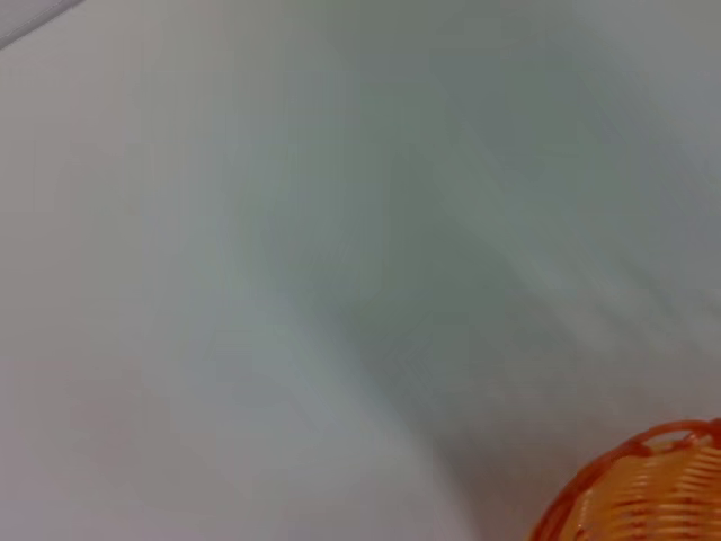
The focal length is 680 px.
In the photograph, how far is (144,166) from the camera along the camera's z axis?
277 mm

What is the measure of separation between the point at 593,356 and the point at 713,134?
117mm

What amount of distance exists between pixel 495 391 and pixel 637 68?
0.526ft

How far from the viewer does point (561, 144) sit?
294mm

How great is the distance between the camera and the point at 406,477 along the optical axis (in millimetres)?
252

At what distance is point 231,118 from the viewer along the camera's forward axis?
285 mm

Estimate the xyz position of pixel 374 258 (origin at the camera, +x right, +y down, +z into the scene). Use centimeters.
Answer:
(0.9, -0.6, 27.3)

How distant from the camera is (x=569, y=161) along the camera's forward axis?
29.2 centimetres

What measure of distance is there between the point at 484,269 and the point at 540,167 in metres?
0.052

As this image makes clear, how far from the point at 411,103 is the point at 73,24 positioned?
0.480ft

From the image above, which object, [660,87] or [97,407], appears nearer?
[97,407]

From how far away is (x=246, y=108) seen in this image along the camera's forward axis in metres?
0.287

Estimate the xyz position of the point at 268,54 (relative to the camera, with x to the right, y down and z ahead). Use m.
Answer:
(-0.036, -0.094, 0.294)

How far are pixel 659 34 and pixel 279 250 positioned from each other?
0.654 feet

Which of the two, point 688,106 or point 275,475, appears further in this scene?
point 688,106

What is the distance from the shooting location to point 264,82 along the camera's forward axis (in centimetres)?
29.0

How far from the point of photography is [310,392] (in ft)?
0.844

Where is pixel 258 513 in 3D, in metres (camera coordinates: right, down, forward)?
(-0.034, 0.085, 0.246)

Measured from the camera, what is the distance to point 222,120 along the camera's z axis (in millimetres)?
285
